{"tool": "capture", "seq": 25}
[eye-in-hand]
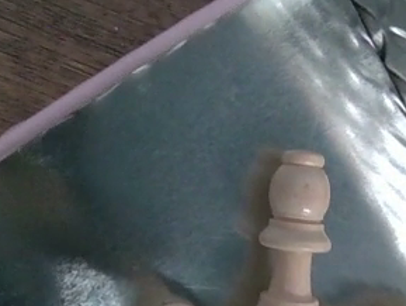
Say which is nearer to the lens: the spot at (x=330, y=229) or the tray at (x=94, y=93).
the tray at (x=94, y=93)
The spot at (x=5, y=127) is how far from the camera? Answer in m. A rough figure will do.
0.11 meters
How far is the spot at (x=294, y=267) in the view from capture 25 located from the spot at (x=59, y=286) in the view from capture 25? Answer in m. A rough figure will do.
0.05 meters
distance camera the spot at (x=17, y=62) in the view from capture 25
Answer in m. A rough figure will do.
0.11 meters
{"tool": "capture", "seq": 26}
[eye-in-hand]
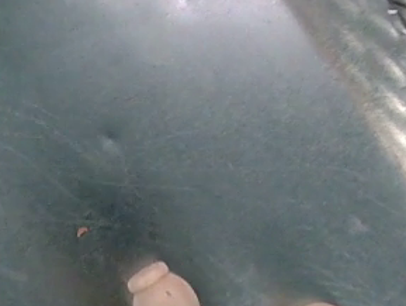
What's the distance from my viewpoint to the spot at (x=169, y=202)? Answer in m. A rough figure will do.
0.12 meters
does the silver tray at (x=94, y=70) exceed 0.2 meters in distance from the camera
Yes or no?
no
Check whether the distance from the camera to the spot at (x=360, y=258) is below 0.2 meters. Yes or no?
yes
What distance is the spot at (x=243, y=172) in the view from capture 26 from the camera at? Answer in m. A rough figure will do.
0.12 meters
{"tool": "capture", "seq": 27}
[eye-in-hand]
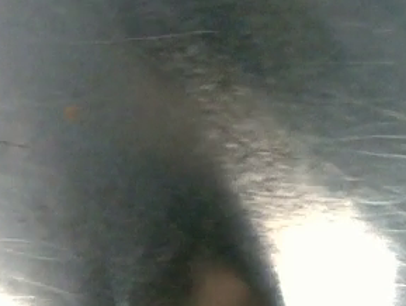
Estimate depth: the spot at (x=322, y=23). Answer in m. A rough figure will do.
0.09 meters
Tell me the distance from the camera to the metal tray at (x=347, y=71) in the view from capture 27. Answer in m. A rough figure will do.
0.09 meters
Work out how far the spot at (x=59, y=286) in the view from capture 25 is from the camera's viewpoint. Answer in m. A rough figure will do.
0.11 meters
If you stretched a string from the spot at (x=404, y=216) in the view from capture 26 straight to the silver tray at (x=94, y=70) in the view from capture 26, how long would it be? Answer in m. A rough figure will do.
0.08 meters
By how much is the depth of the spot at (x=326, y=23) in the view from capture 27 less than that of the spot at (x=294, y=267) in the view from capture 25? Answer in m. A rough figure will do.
0.03 meters
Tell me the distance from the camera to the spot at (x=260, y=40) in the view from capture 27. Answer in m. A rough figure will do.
0.09 meters
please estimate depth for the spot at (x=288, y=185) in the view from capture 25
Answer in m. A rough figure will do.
0.12 meters
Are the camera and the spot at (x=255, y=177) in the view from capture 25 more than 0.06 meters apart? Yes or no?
yes
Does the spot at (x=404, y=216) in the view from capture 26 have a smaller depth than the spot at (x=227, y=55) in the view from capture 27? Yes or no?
no
